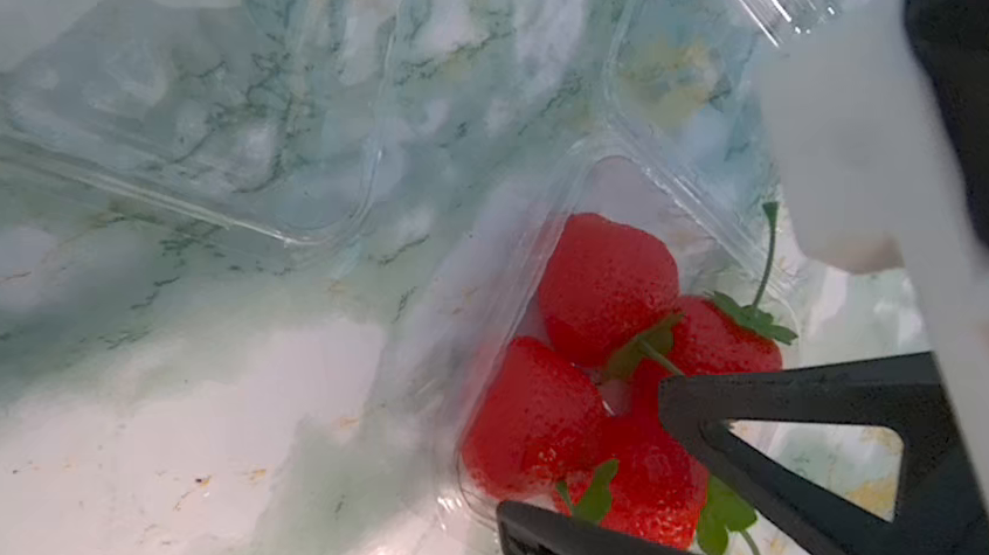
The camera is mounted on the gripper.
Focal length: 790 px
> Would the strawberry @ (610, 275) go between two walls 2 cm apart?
Nope.
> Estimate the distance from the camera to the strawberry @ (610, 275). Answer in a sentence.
The camera sees the strawberry @ (610, 275) at a depth of 21.2 cm.
